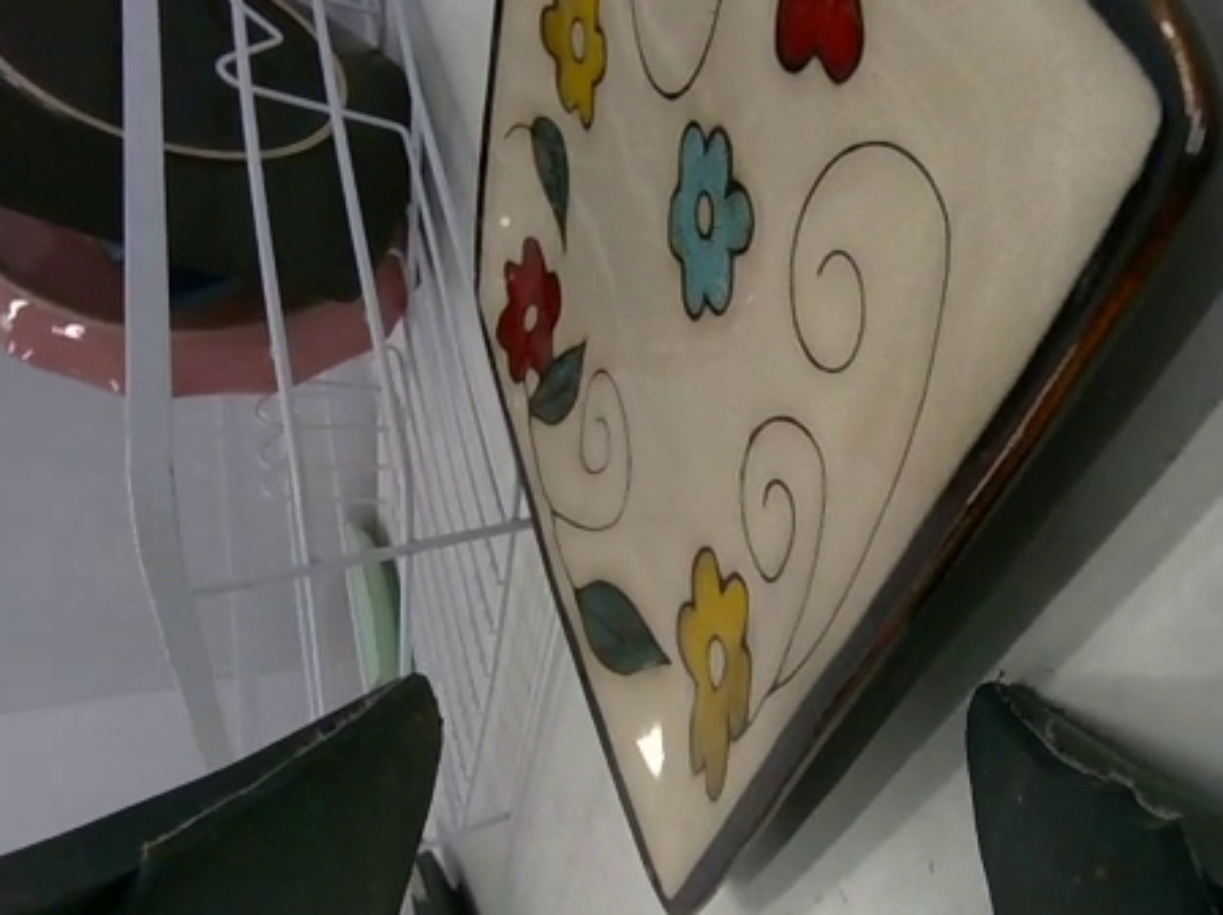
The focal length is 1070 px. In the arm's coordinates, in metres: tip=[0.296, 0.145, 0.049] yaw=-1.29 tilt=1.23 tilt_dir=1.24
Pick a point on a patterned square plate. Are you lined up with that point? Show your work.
Patterned square plate: at (837, 189)
Going straight down, the gripper lands at: (827, 691)
Offset right in the picture ~ -0.015 m
Offset up in the picture ~ 0.070 m
Picture right, in the arm's axes = (cos(yaw), sin(yaw)) = (cos(-1.29), sin(-1.29)) = (0.277, -0.961)
Picture up, in the arm's axes = (-sin(yaw), cos(yaw)) = (0.961, 0.277)
Move = offset right * picture right + offset up * picture up = -0.015 * (0.277, -0.961) + 0.070 * (0.961, 0.277) = (0.063, 0.034) m
Target = tip + move = (0.296, 0.145) + (0.063, 0.034) = (0.359, 0.179) m
Length of the move = sqrt(0.063**2 + 0.034**2) = 0.072 m
Lined up (within 0.02 m)? 0.072 >= 0.02, so no
